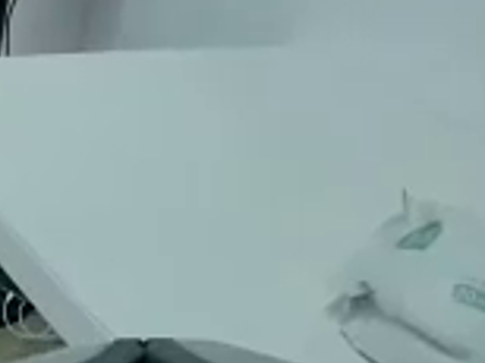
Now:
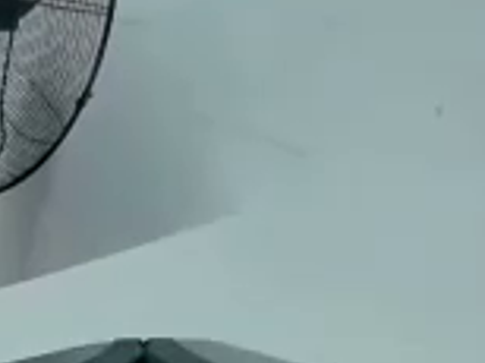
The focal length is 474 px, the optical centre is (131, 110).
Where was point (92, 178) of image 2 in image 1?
[137, 9]
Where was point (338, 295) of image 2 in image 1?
[400, 123]
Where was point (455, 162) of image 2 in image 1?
out of view
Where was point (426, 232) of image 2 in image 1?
out of view
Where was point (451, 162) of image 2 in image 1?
out of view
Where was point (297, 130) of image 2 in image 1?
out of view
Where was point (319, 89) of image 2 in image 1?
out of view
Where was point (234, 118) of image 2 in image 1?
out of view
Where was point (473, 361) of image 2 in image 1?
out of view
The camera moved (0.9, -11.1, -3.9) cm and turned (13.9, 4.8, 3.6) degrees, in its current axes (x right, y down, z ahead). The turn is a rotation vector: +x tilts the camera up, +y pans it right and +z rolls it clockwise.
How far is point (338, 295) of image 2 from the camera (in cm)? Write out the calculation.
In image 1: (400, 123)
Lens distortion: too large to triangulate
Depth by eye ≈ 54.4 cm
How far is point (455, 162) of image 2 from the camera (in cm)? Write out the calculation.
In image 1: out of view, so can't triangulate
Depth by eye ≈ 56.7 cm
